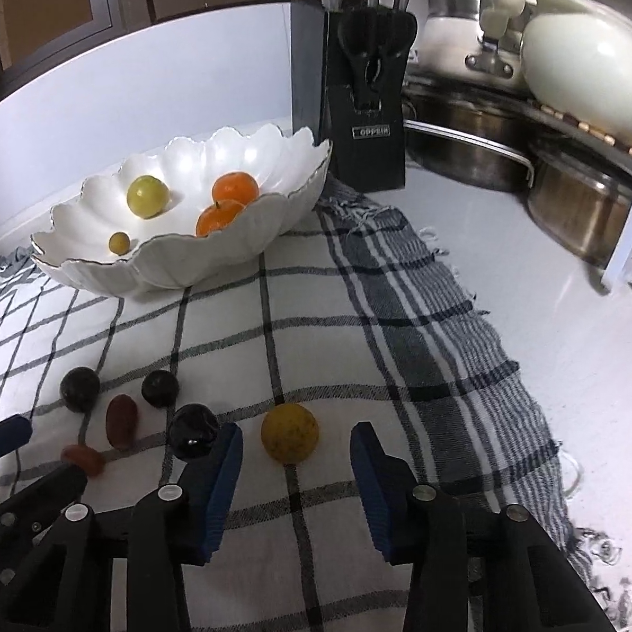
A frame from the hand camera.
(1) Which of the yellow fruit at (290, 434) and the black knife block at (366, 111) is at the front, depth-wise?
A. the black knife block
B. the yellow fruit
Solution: B.
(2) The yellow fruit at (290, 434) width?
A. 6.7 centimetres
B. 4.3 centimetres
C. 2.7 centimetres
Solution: C.
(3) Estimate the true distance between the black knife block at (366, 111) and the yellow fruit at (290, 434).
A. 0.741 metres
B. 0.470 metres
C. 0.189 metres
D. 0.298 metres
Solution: D.
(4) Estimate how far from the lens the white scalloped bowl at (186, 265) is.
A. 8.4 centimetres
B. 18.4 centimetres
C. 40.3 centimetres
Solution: B.
